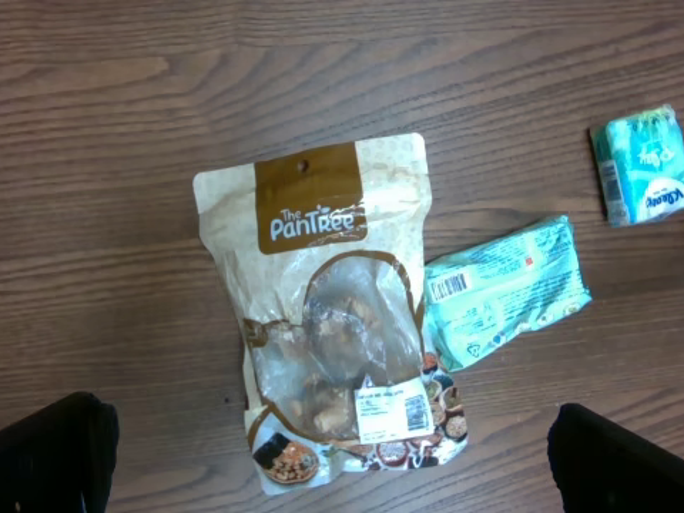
sensor-to-point at [411, 349] distance ... 311mm
the point at [448, 369] camera distance ... 329mm
depth reading for the point at [637, 411] ... 370mm
point-to-point distance the point at [573, 113]–the point at [637, 411] ... 239mm
nearer item, the point at [364, 252] vs the point at [622, 388] ... the point at [364, 252]
distance camera to the point at [629, 170] ... 325mm
